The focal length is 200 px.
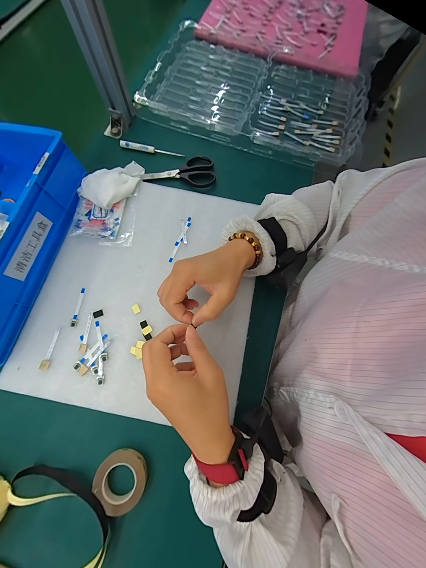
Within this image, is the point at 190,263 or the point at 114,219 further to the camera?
the point at 114,219

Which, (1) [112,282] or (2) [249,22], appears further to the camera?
(2) [249,22]

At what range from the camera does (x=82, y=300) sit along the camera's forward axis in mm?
319

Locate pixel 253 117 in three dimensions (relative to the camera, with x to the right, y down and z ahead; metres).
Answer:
(0.090, -0.366, 0.448)

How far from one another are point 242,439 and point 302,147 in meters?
0.52

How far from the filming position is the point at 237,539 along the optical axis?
0.647 feet

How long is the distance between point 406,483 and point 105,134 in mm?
648

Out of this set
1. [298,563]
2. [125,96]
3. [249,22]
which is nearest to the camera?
[298,563]

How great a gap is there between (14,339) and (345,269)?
1.552ft

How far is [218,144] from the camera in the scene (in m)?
0.44

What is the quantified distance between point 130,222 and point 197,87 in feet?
1.25

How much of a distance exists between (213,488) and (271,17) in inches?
37.17

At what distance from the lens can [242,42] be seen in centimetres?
50.9

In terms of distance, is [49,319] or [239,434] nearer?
[239,434]

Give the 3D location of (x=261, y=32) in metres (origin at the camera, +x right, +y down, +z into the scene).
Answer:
(0.125, -0.649, 0.525)

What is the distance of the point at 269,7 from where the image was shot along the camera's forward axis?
1.773 ft

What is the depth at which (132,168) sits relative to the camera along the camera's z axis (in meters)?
0.40

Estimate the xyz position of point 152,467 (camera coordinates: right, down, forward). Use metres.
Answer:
(-0.082, 0.246, 0.274)

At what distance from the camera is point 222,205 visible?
374 millimetres

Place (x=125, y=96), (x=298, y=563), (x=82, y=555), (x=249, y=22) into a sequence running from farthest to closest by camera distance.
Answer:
(x=249, y=22) → (x=125, y=96) → (x=82, y=555) → (x=298, y=563)

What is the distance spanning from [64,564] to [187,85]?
837 millimetres

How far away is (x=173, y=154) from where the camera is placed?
1.352 feet

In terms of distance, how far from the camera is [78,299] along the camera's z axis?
319mm
